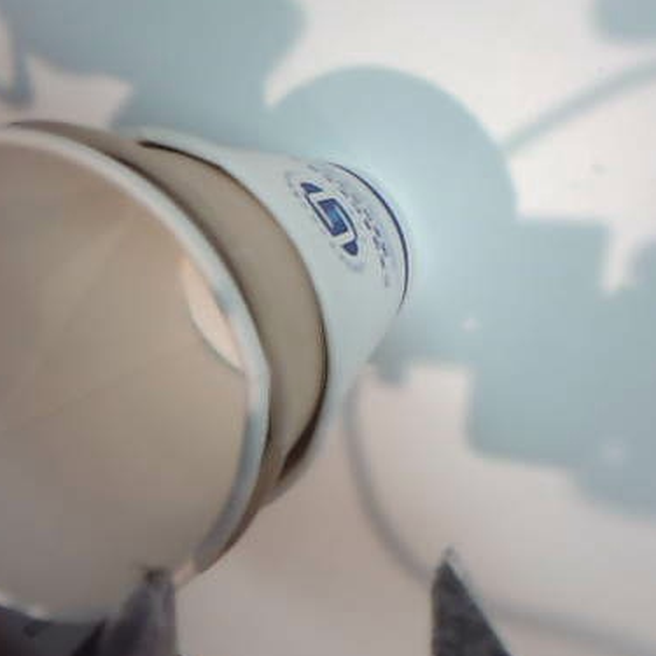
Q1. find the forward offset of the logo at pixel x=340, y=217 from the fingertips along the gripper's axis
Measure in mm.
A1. approximately 74 mm

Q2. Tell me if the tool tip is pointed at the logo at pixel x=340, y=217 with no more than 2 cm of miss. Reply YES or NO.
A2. YES

